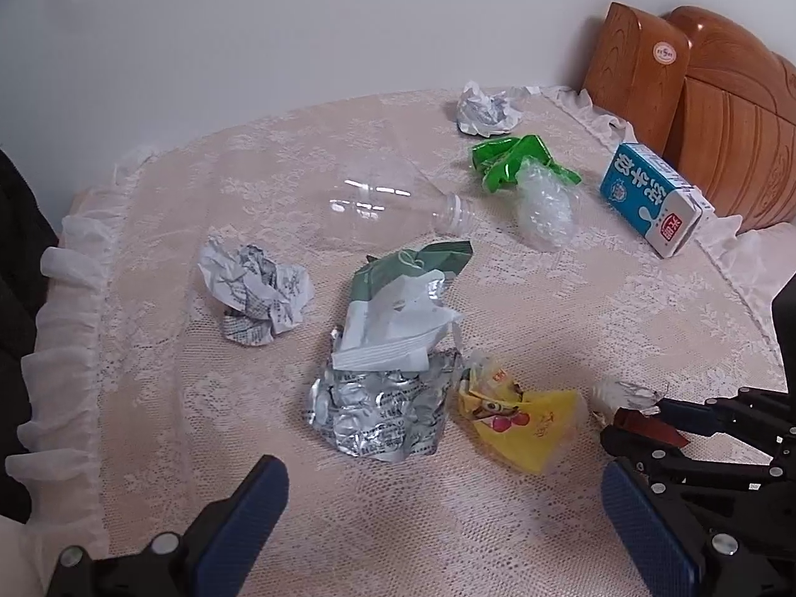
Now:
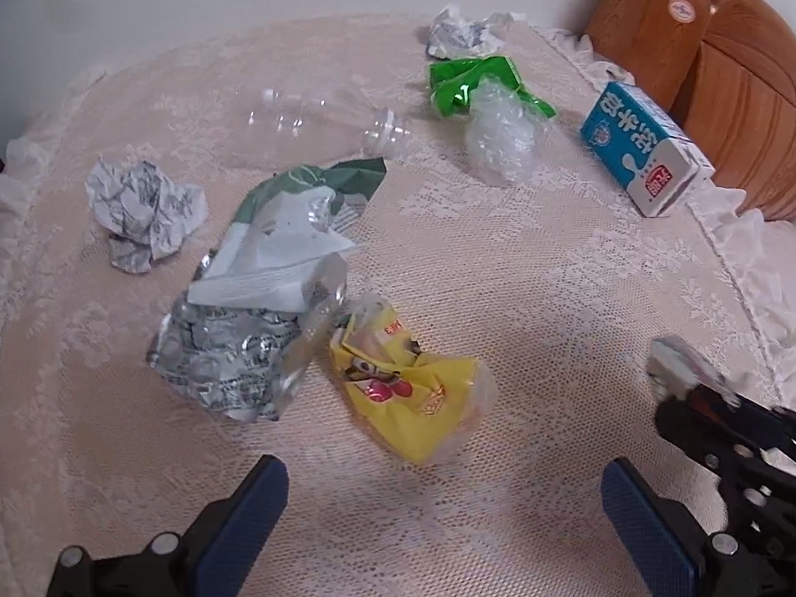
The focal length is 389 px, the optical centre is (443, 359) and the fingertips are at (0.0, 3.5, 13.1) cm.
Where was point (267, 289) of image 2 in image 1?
[401, 355]
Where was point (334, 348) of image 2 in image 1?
[463, 395]
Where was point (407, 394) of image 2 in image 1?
[524, 423]
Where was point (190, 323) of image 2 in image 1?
[330, 386]
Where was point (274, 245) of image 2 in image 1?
[404, 319]
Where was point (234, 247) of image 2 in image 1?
[360, 321]
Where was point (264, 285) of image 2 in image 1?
[399, 351]
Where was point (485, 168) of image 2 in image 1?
[537, 238]
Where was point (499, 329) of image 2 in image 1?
[572, 368]
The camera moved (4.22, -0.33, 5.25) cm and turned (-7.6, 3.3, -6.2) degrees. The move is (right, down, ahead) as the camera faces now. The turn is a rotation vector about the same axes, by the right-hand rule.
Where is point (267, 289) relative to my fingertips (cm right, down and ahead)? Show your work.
Match in image 1: (401, 355)
Lens distortion: too large to triangulate
Depth by eye ≈ 14.9 cm
Right of the camera ≈ -7.3 cm
Down from the camera ≈ -2.9 cm
From the fingertips = (right, down, depth) − fingertips = (-7.3, -2.9, 14.9) − (0.0, 3.5, 13.1) = (-7.3, -6.4, 1.8) cm
Between the fingers? no
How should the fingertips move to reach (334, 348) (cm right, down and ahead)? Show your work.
Match in image 1: (463, 395)
Lens distortion: small
Corrected for the turn = (463, 395) rotated by (7.6, -3.3, 6.2) degrees = (439, 344)
Disparity in x = 439 − 334 = 105 px
Pixels from centre = 439 − 443 = -4 px
Depth = (focal length × move right − pixels from centre × move ahead) ÷ disparity = (389 × 4.22 − (-4) × 5.25) ÷ 105 = (1641.58 − (-21)) ÷ 105 = 1662.58 ÷ 105 = 15.8 cm
Right of the camera = (x − centre x) × depth ÷ focal length = (334 − 443) × 15.8 ÷ 389 = -4.4 cm
Down from the camera = (y − centre y) × depth ÷ focal length = (348 − 359) × 15.8 ÷ 389 = -0.4 cm
From the fingertips = (right, down, depth) − fingertips = (-4.4, -0.4, 15.8) − (0.0, 3.5, 13.1) = (-4.4, -3.9, 2.7) cm
Between the fingers? no
